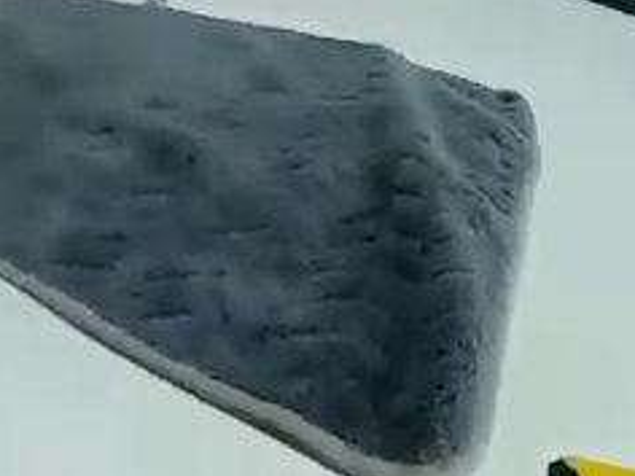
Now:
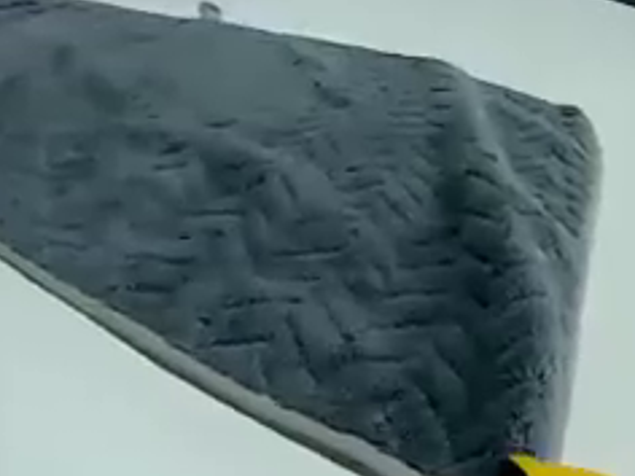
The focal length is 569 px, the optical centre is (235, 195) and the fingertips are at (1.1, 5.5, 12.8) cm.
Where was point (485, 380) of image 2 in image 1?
[409, 352]
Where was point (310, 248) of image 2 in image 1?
[240, 226]
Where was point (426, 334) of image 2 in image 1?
[350, 307]
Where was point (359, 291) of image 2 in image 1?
[285, 266]
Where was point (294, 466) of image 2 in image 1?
[226, 438]
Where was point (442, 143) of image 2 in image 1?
[376, 126]
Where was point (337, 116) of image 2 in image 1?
[273, 100]
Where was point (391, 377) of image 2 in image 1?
[315, 349]
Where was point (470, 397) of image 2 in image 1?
[393, 368]
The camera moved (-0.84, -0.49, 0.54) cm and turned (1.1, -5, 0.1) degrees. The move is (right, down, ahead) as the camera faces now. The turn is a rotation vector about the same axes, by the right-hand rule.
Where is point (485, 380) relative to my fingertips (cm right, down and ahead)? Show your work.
In image 1: (409, 352)
Lens distortion: too large to triangulate
Estimated depth ≈ 17.0 cm
Right of the camera ≈ 8.4 cm
Down from the camera ≈ 6.2 cm
Offset = (right, down, depth) − fingertips = (8.4, 6.2, 17.0) − (1.1, 5.5, 12.8) = (7.3, 0.7, 4.2) cm
Would closing now pinch that exact spot? no
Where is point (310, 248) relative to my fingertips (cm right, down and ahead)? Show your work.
In image 1: (240, 226)
Lens distortion: too large to triangulate
Estimated depth ≈ 23.2 cm
Right of the camera = (x − centre x) × depth ÷ focal length = (310 − 235) × 23.2 ÷ 569 = 3.1 cm
Down from the camera = (y − centre y) × depth ÷ focal length = (248 − 195) × 23.2 ÷ 569 = 2.2 cm
Offset = (right, down, depth) − fingertips = (3.1, 2.2, 23.2) − (1.1, 5.5, 12.8) = (2.0, -3.3, 10.4) cm
Would closing now pinch that exact spot? no
